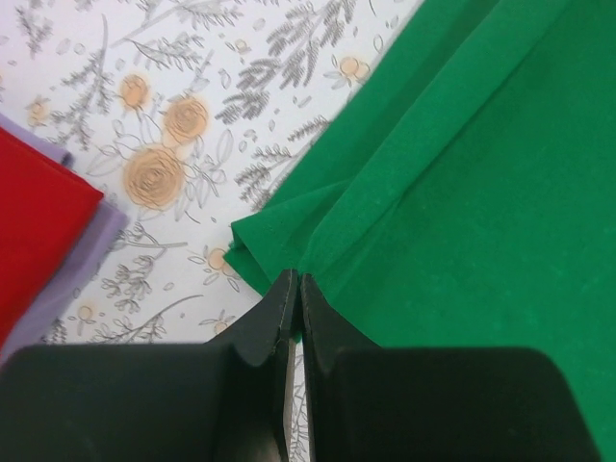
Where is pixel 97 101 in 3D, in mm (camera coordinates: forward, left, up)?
(238, 129, 85)

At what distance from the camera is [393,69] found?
216 mm

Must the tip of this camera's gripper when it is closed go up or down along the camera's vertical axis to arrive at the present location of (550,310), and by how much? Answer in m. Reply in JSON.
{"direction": "down", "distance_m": 0.023}

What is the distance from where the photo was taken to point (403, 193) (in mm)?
212

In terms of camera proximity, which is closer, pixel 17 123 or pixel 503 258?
pixel 503 258

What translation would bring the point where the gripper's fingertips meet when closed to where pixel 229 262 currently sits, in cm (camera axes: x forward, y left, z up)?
(7.5, 4.1, 0.1)

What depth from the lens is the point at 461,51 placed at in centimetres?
20.3

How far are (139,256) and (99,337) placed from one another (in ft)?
0.19

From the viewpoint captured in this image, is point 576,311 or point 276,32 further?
point 276,32

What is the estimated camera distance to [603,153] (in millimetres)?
202

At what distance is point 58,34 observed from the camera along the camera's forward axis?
242 mm

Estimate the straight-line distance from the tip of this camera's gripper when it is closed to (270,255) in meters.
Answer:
0.07

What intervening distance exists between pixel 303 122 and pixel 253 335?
16.6 centimetres

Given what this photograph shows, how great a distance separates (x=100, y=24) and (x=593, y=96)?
29.6 cm

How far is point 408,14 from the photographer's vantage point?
0.22m

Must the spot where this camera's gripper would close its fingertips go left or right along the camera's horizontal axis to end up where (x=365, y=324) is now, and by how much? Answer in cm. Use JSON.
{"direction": "right", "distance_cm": 3.8}

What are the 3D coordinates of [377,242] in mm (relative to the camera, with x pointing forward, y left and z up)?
(214, -44, -4)

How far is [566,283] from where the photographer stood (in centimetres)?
20.2

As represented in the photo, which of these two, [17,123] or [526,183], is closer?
[526,183]

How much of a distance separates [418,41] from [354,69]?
0.04 meters

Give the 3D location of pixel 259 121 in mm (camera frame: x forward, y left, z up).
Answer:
(226, 25, 68)

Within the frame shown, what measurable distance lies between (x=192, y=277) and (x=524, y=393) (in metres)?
0.22

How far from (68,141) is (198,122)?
87 mm

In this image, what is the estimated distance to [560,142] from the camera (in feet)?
0.67

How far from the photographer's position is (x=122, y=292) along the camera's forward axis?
23.4 cm
